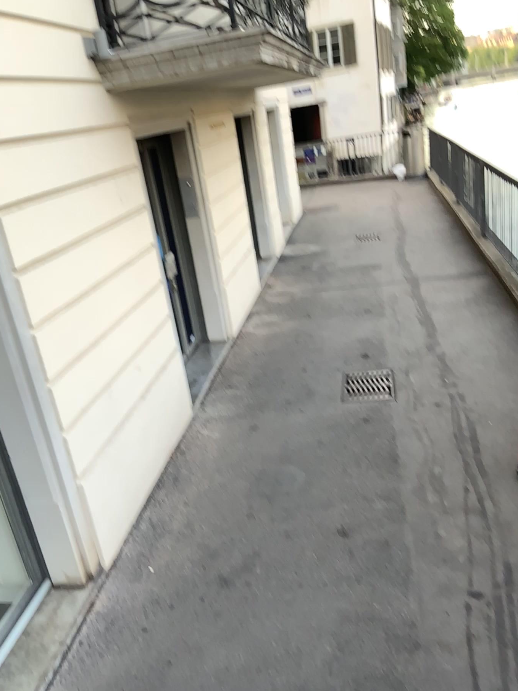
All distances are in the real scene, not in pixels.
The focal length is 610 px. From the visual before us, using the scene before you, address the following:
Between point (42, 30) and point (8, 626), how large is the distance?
2.98 meters

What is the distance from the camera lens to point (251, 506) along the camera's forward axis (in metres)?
3.65

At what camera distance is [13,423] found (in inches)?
113

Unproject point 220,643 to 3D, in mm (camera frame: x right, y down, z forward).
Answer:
(-174, 1332, 2737)

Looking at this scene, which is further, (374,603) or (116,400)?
(116,400)

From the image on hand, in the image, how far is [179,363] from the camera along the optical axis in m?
4.89

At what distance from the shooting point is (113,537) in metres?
3.44

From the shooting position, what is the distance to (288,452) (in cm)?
418

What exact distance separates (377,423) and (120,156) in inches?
99.2

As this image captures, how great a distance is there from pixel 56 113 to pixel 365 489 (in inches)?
106

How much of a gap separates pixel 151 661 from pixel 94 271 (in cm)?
202

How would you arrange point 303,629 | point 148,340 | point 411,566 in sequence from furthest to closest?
point 148,340, point 411,566, point 303,629

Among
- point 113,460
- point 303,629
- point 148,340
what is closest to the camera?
point 303,629

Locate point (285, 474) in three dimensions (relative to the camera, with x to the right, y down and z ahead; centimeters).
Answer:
(17, 83, 392)

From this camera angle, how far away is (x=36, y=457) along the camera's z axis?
9.63 ft

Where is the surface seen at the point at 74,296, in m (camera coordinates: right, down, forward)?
(-0.98, -0.26, 3.23)

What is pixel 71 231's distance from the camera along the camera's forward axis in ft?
10.6

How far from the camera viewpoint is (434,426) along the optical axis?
4204 mm

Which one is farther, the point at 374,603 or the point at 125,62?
the point at 125,62

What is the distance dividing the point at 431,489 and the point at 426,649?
3.71 ft

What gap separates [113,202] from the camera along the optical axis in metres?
3.80

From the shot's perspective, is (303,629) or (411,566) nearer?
(303,629)

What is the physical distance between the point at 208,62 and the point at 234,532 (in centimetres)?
276
